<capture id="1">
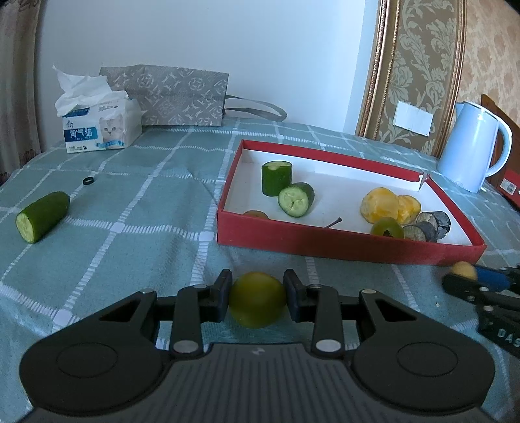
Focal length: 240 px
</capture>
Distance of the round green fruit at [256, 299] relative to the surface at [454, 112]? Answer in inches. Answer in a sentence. The surface at [454, 112] and the round green fruit at [256, 299] are 39.0 in apart.
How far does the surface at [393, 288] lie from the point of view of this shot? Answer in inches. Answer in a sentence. The image puts the surface at [393, 288] at a depth of 7.1 in.
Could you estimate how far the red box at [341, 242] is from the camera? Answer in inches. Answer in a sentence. The camera depth at the red box at [341, 242] is 7.4 in.
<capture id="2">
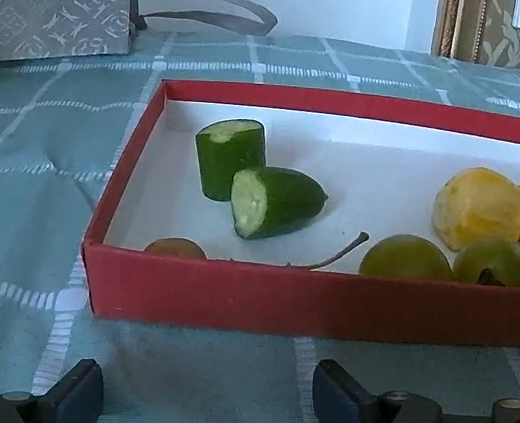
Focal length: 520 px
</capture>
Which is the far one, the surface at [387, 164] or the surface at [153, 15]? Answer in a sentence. Of the surface at [387, 164] and the surface at [153, 15], the more remote from the camera is the surface at [153, 15].
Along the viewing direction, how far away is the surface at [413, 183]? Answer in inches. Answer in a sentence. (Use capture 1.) The z-distance from the camera to the surface at [413, 183] is 13.7 in.
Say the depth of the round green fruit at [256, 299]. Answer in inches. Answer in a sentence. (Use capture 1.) Measured from the camera, the round green fruit at [256, 299] is 4.8 in away.
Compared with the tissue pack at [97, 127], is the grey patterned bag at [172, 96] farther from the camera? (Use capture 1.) Yes.
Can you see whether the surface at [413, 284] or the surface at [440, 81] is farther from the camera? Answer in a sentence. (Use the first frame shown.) Given the surface at [413, 284] and the surface at [440, 81], the farther one from the lens is the surface at [440, 81].
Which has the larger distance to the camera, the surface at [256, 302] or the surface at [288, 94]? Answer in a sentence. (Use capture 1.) Checking the surface at [256, 302] against the surface at [288, 94], the farther from the camera turns out to be the surface at [288, 94].
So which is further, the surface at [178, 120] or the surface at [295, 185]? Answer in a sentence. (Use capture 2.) Between the surface at [295, 185] and the surface at [178, 120], the one that lies farther from the camera is the surface at [178, 120].
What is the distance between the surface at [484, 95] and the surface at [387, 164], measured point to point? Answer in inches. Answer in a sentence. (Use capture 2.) The surface at [484, 95] and the surface at [387, 164] sit about 10.5 in from each other.
